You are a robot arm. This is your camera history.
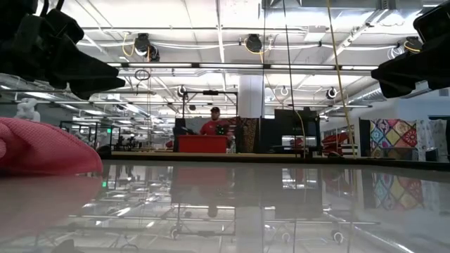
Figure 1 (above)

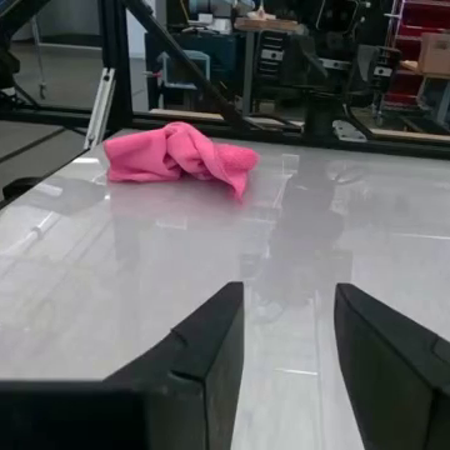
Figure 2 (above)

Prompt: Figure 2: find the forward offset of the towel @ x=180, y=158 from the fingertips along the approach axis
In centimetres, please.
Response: About 39.9 centimetres.

